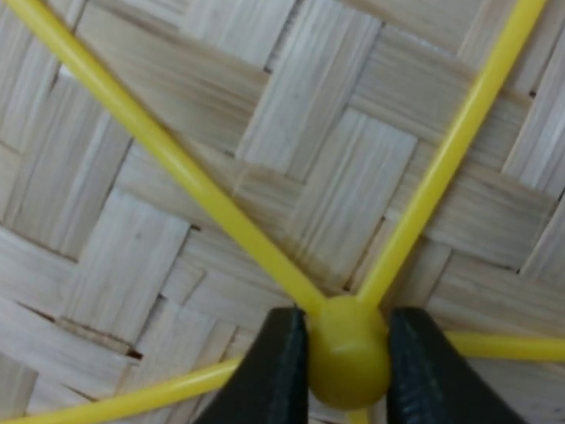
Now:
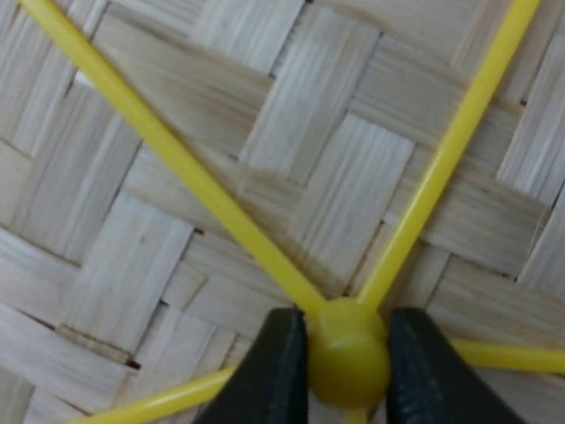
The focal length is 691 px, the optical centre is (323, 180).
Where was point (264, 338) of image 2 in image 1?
on the gripper
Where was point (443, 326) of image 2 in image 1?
moved
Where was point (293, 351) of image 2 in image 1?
on the gripper
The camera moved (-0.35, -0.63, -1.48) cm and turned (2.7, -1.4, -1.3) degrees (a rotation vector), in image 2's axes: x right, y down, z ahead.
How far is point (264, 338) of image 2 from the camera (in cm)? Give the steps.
In image 1: it moves with the camera, so can't triangulate
Estimated depth ≈ 10.3 cm
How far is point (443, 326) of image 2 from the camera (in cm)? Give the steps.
In image 1: it moved, so can't triangulate
Estimated depth ≈ 12.0 cm
